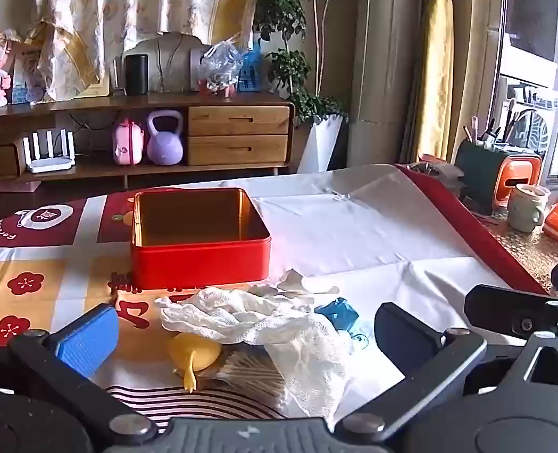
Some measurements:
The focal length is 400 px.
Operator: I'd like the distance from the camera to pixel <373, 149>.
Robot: 2.06 m
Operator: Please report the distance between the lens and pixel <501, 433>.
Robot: 0.05 m
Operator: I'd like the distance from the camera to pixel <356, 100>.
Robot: 2.05 m
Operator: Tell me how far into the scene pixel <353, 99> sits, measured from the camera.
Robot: 2.06 m
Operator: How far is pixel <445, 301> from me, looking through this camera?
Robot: 0.51 m
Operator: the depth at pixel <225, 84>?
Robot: 1.84 m
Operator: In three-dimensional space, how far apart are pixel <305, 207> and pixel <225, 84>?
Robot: 1.31 m
